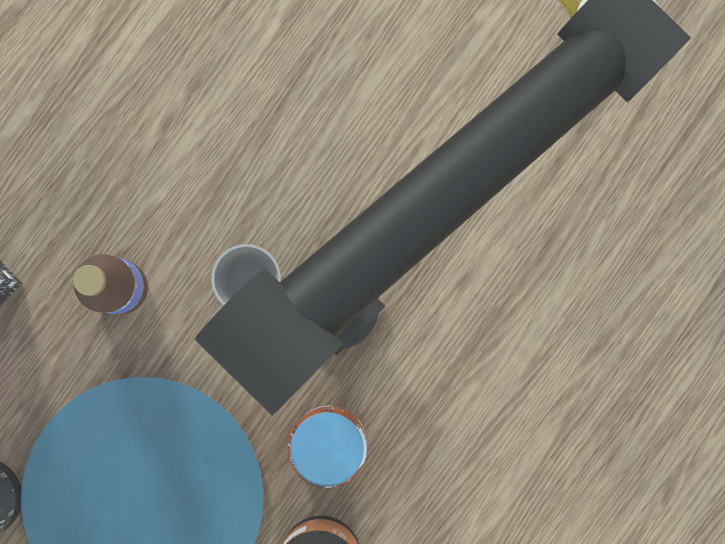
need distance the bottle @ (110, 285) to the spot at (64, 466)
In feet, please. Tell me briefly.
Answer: Best guess: 0.9 ft.
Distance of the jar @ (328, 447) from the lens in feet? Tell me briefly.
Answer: 6.0 ft from the camera.
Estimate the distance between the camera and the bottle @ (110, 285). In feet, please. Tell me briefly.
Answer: It's 5.8 ft away.
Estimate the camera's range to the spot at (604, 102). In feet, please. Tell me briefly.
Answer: Maybe 6.4 ft.
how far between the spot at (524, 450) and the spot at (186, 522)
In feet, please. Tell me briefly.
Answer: That's roughly 1.2 ft.
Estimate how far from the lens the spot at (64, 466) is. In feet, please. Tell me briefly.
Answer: That's 6.4 ft.
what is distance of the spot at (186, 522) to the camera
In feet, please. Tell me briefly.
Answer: It's about 6.4 ft away.
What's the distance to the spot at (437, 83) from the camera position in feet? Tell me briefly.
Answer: It's roughly 6.4 ft from the lens.
